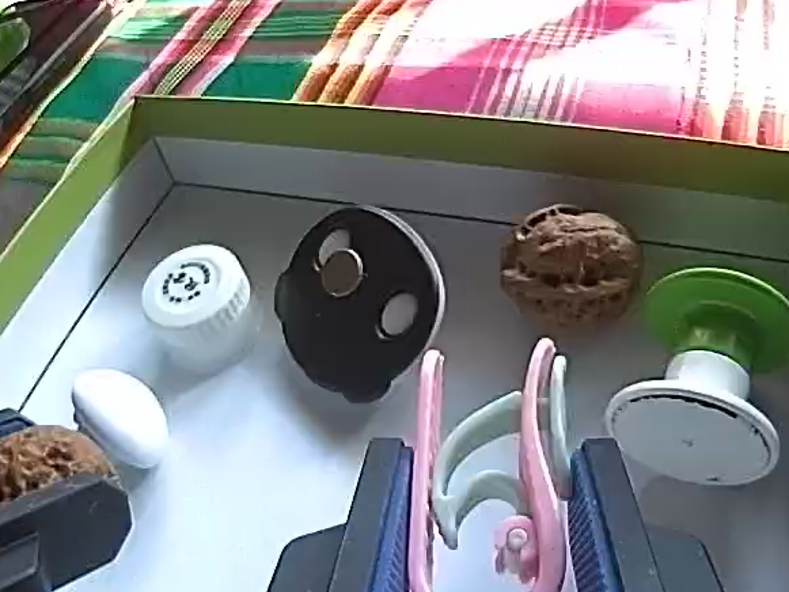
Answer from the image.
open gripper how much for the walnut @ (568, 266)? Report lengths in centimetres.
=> 3.0 cm
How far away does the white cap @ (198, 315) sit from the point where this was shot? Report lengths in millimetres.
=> 186 mm
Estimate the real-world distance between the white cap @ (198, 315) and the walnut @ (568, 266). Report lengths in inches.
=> 3.3 in
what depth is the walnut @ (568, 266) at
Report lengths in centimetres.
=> 17.4 cm
